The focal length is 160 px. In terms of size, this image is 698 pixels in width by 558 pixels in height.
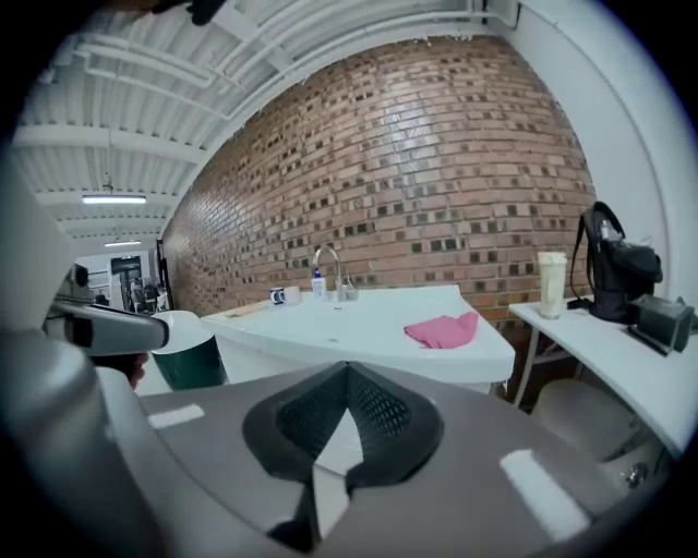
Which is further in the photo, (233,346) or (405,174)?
(405,174)

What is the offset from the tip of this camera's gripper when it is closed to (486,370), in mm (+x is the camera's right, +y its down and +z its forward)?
(213, 83, 79)

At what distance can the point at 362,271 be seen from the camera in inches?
30.88

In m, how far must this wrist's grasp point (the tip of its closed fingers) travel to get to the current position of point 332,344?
0.220

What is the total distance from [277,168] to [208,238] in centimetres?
116.4

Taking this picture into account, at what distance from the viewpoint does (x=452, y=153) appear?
54.2cm

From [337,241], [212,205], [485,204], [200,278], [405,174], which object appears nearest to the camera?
[485,204]

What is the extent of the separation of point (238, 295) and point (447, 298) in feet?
4.912

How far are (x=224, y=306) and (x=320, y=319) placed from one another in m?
1.448

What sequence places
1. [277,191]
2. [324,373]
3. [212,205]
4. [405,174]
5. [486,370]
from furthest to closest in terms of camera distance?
[212,205] > [277,191] > [405,174] > [486,370] > [324,373]

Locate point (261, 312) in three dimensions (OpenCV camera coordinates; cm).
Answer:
(-43.6, 16.1, 74.8)

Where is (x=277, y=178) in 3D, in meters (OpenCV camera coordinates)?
(-0.472, -0.666, 0.927)

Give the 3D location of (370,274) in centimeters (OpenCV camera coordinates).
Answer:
(9.8, -2.6, 77.1)

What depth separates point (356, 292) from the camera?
75.7 cm

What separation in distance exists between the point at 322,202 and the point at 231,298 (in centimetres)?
119.8

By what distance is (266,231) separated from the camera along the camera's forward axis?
3.329ft

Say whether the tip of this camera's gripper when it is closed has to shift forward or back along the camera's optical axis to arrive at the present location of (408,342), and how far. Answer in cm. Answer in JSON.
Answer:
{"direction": "forward", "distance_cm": 21.5}

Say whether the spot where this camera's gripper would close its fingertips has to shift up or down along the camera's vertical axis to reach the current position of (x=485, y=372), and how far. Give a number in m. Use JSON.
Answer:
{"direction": "down", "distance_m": 0.087}

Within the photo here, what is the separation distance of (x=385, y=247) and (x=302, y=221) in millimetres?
494

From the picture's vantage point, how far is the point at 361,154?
70.2 centimetres

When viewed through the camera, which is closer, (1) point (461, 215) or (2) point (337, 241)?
(1) point (461, 215)

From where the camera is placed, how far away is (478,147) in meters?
0.488

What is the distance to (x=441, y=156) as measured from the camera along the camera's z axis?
564 millimetres

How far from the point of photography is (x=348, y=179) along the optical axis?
74.6 cm

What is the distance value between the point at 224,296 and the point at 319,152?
59.04 inches

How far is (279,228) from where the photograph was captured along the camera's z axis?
37.93 inches

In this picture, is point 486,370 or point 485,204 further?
point 485,204
